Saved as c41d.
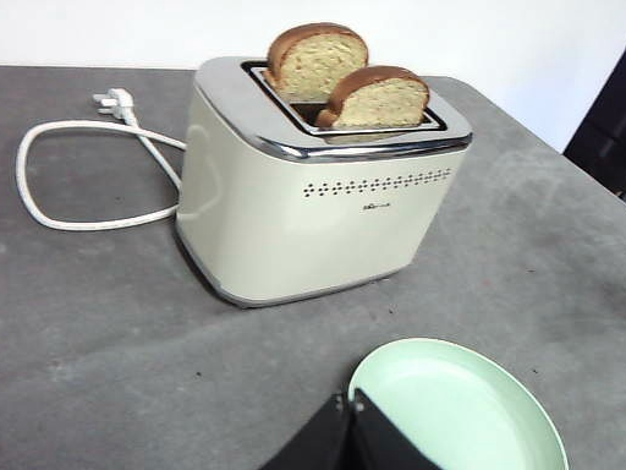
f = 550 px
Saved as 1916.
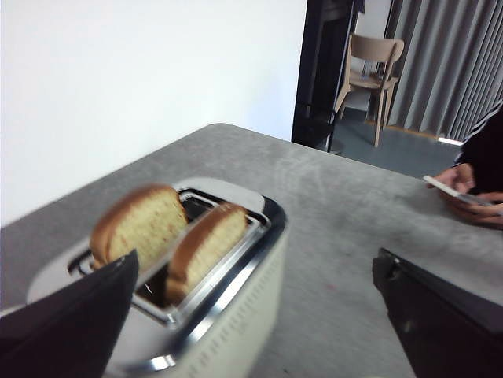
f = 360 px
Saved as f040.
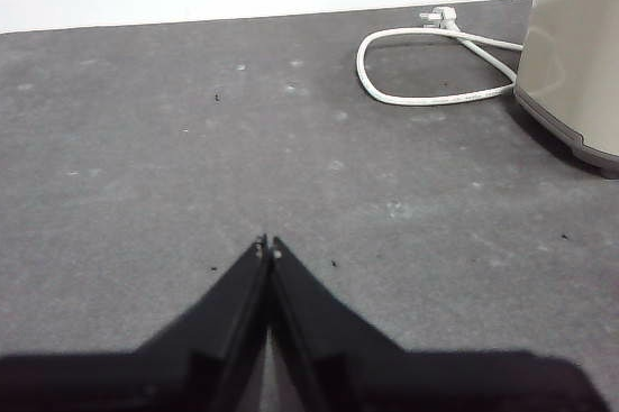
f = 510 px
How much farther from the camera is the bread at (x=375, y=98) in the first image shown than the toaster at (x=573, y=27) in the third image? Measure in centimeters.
8.6 cm
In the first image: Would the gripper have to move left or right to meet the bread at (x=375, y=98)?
right
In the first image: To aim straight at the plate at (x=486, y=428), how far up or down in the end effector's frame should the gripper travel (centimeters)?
down by 21.8 cm
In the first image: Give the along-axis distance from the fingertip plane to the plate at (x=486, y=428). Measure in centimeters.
31.3 cm
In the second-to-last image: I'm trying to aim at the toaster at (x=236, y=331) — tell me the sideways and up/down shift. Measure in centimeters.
left by 2.0 cm / down by 17.2 cm
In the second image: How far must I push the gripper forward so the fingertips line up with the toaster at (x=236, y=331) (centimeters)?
15.5 cm
